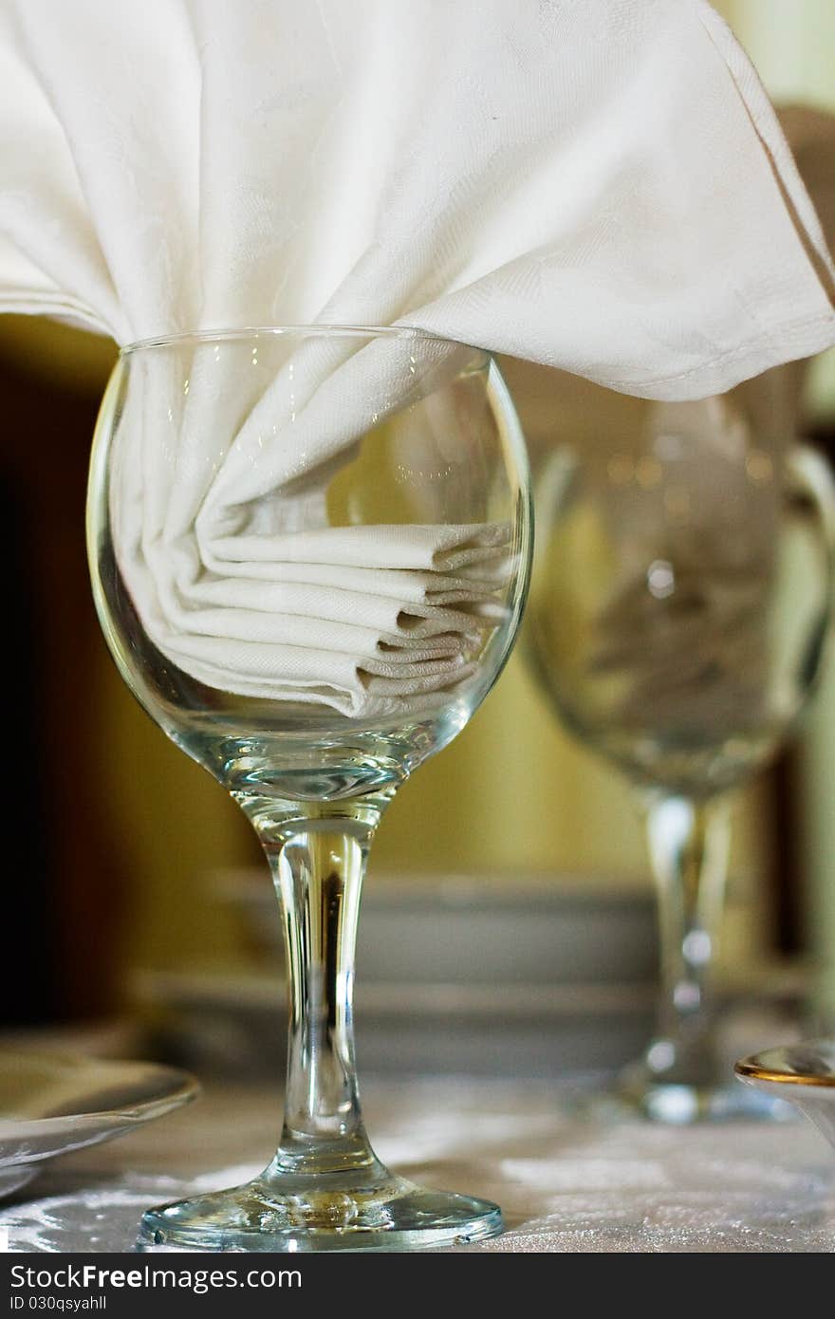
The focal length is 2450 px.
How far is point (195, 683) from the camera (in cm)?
46.0
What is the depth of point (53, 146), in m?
0.519
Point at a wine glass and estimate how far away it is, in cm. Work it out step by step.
Location: (313, 669)
Edges: (306, 332), (326, 1250)
Apparent span = √((326 − 306)² + (1250 − 332)²) = 918 px
Actual span ≈ 17.3 cm
Depth = focal length × actual span / apparent span = 2450 × 17.3 / 918 = 46.2 cm
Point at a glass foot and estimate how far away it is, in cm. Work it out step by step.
Location: (321, 1216)
Edges: (141, 1221), (500, 1214)
Apparent span = √((500 − 141)² + (1221 − 1214)²) = 359 px
Actual span ≈ 6.7 cm
Depth = focal length × actual span / apparent span = 2450 × 6.7 / 359 = 45.7 cm
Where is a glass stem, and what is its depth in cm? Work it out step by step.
Location: (318, 976)
Edges: (313, 802), (321, 1174)
Apparent span = √((321 − 313)² + (1174 − 802)²) = 372 px
Actual span ≈ 7.2 cm
Depth = focal length × actual span / apparent span = 2450 × 7.2 / 372 = 47.4 cm
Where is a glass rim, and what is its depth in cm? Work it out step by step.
Location: (293, 330)
Edges: (119, 348), (486, 348)
Apparent span = 486 − 119 = 367 px
Actual span ≈ 6.9 cm
Depth = focal length × actual span / apparent span = 2450 × 6.9 / 367 = 46.1 cm
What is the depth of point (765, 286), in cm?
46.5
